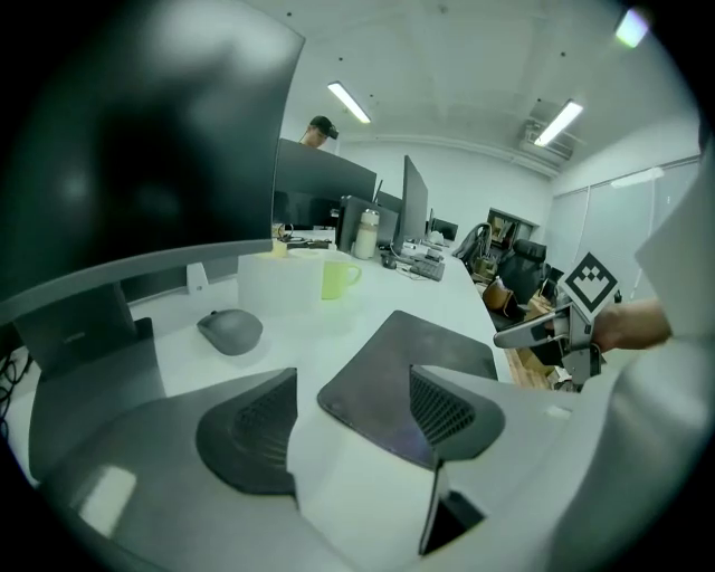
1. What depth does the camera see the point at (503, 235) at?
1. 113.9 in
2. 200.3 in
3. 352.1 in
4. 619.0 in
1
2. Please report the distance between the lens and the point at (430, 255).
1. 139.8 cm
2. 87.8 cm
2
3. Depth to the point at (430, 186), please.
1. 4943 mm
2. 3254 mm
2
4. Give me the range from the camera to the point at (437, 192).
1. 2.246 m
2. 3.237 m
2
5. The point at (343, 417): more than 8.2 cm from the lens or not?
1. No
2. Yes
2
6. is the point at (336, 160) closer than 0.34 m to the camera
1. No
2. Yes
1
